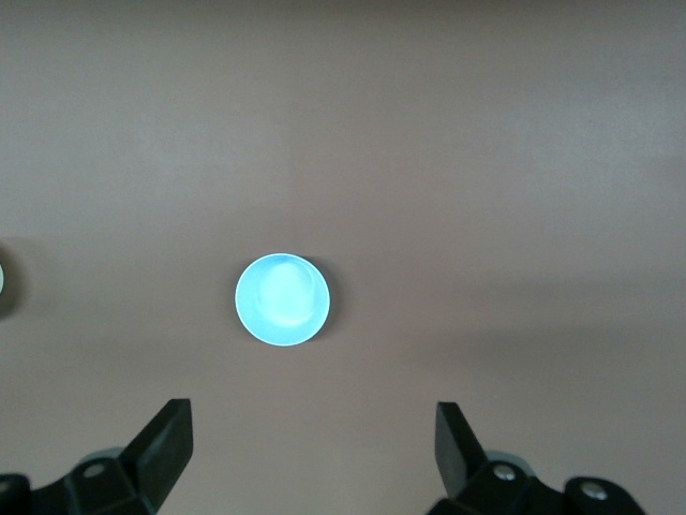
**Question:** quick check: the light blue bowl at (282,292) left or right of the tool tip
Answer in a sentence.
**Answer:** With respect to the fingers, the light blue bowl at (282,292) is located on the left.

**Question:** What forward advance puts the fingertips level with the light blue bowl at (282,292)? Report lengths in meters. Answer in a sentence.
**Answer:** The approach depth from the fingertips to the light blue bowl at (282,292) is about 0.400 meters.

